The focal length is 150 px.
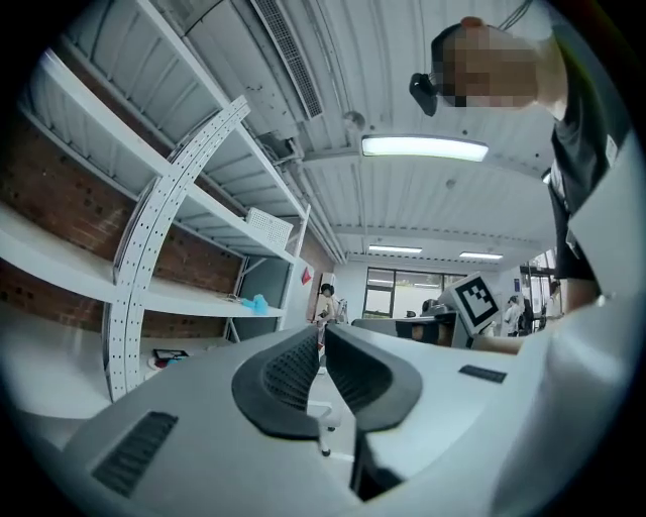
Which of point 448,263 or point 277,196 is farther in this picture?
point 448,263

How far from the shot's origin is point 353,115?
3.036 feet

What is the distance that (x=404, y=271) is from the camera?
4.79 m

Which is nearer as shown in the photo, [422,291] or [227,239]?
[227,239]

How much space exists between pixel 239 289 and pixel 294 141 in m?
1.62

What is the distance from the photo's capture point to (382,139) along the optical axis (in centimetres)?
106.9

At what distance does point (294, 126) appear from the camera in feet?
3.81

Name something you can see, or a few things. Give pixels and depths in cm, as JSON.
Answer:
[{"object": "ribbed ceiling", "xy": [455, 208], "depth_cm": 207.0}]

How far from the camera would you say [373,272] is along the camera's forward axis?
5.08m

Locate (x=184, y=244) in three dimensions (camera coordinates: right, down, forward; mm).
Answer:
(-1011, -65, 908)

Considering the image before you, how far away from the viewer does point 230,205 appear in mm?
1278

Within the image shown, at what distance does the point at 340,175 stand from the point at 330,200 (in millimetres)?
655

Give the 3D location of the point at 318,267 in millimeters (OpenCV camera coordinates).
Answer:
(-46, 338, 3793)

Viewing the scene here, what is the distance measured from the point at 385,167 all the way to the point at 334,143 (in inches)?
28.79

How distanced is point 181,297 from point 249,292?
899mm

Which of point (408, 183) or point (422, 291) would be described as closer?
point (408, 183)

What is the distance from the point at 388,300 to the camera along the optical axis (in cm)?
466.3

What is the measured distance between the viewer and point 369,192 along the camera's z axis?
91.11 inches
